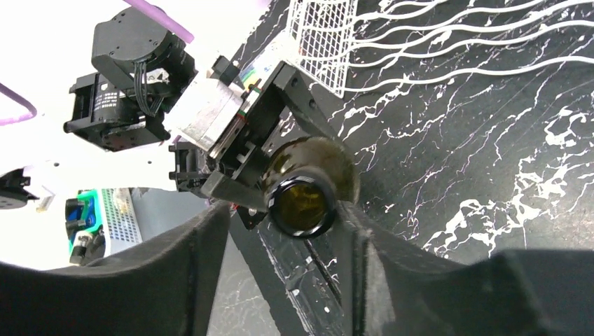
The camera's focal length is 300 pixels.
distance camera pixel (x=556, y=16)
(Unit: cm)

about 33.9 cm

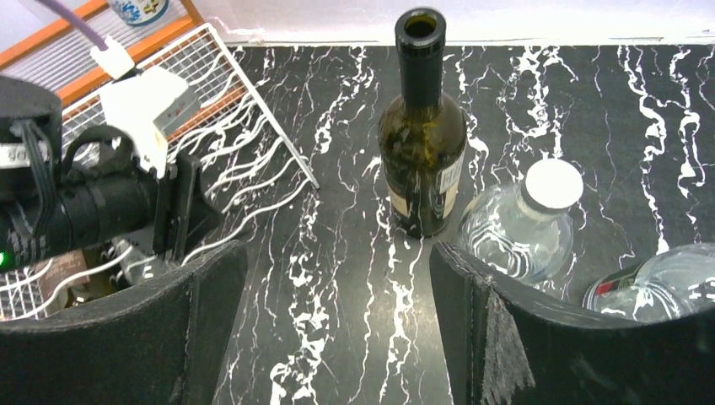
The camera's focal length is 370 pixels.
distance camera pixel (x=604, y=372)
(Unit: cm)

about 5.3 cm

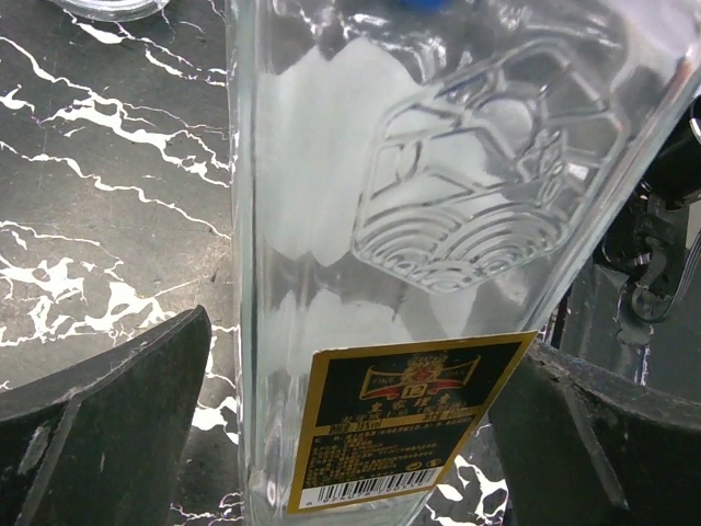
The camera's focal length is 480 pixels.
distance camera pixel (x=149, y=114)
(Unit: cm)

about 28.6 cm

